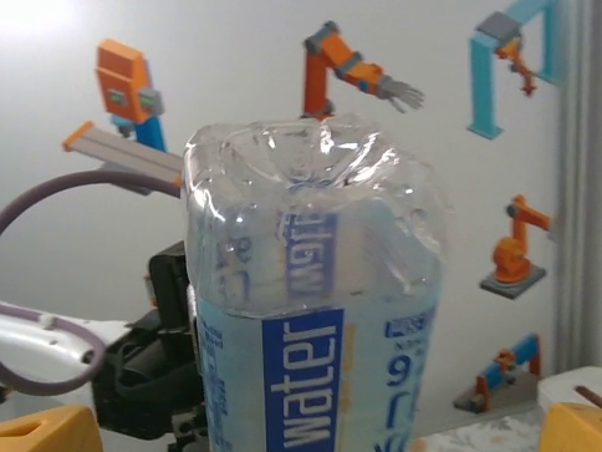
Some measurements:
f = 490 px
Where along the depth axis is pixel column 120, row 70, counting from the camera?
67.5cm
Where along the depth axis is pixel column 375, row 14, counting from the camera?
70.4cm
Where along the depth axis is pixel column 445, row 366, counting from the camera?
86.5cm
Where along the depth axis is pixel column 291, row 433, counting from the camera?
11.7cm
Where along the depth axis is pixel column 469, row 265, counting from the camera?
82.2cm
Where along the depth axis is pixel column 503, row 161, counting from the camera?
78.4cm
